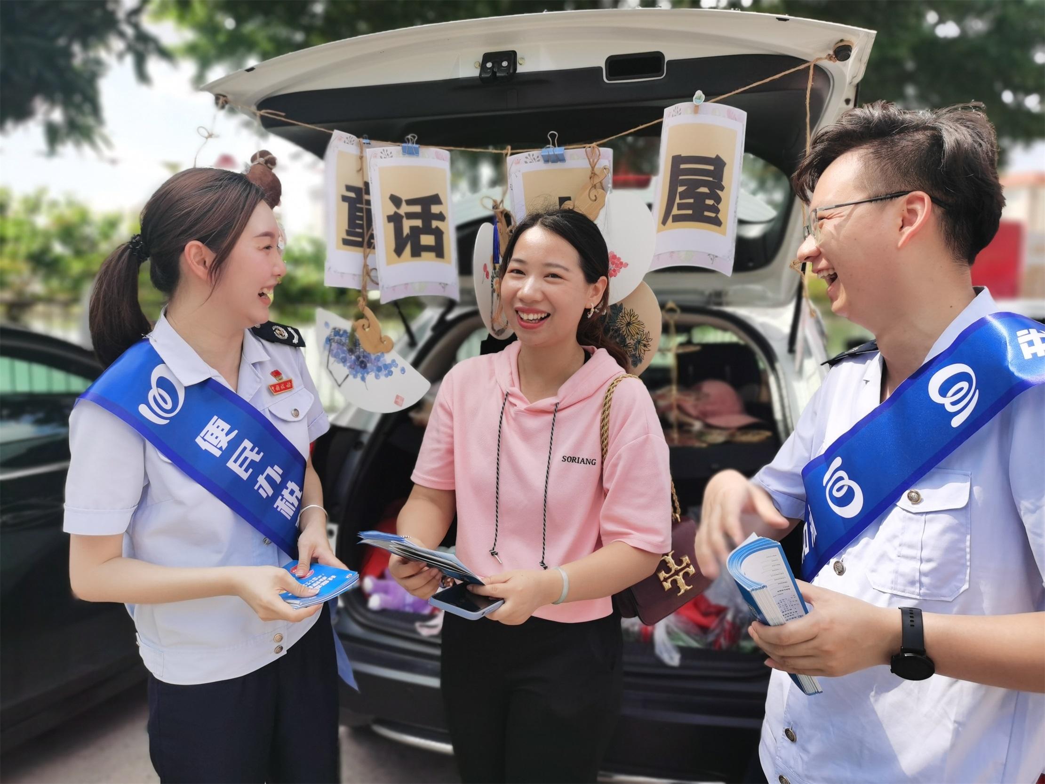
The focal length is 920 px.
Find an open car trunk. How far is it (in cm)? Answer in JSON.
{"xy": [580, 97], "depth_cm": 155.5}
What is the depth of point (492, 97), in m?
1.60
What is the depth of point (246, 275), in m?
1.35
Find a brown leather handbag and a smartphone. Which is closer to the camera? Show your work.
Brown leather handbag: at (671, 564), depth: about 145.5 cm
Smartphone: at (465, 602), depth: about 131.2 cm
Compare the depths: 131.2 < 145.5
Closer to the camera: smartphone
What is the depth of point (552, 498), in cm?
137.9
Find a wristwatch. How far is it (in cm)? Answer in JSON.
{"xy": [911, 648], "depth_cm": 105.5}
